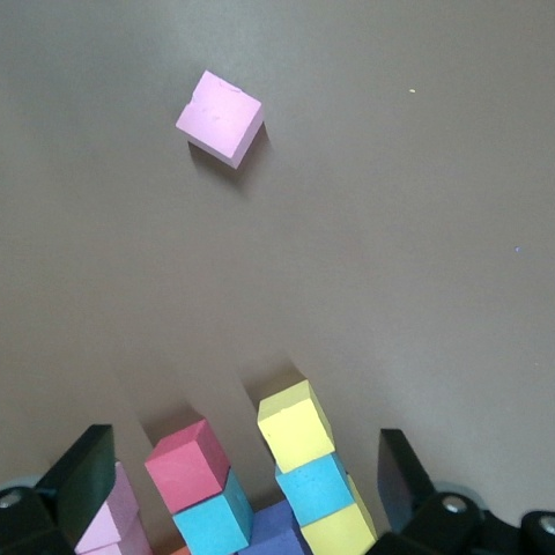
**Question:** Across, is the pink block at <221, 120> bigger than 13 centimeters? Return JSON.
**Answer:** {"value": false}

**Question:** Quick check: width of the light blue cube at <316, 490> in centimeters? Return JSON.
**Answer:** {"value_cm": 6.4}

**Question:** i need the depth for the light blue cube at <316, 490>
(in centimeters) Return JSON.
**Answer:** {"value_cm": 44.5}

